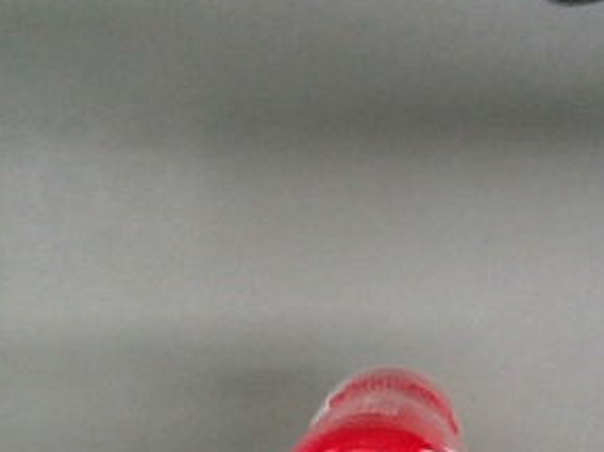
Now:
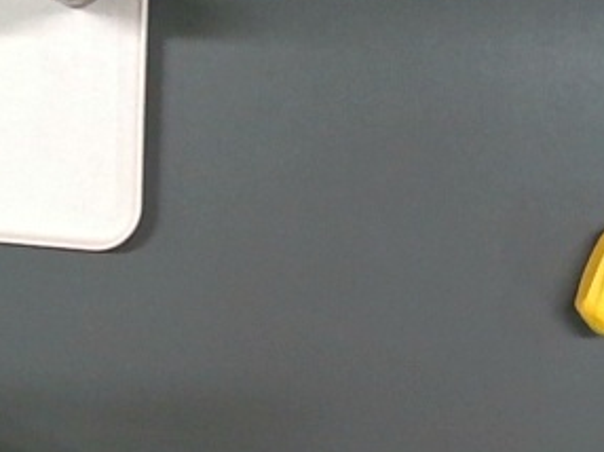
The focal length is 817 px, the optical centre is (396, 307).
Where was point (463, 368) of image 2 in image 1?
out of view
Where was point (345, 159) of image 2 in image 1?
[179, 425]
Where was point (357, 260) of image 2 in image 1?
out of view
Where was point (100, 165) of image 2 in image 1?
out of view
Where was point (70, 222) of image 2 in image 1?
out of view
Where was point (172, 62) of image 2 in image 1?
out of view
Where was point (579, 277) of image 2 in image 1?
out of view
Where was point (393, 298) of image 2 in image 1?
out of view
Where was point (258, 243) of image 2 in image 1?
out of view
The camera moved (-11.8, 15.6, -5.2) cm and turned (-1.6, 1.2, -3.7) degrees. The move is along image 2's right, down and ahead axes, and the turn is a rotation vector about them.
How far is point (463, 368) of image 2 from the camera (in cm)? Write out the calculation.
Match in image 1: out of view, so can't triangulate
Estimated depth ≈ 59.5 cm
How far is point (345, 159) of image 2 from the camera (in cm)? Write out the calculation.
Match in image 1: (179, 425)
Lens distortion: small
Corrected for the turn = (179, 425) rotated by (1.6, -1.2, 3.7) degrees = (155, 388)
Parallax in y = 388 − 159 = 229 px
Pixels from centre = 388 − 307 = 81 px
Depth = (focal length × move down − pixels from centre × move ahead) / parallax = (817 × 15.6 − 81 × (-5.2)) / 229 = (12745.2 − (-421.2)) / 229 = 13166.4 / 229 = 57.5 cm
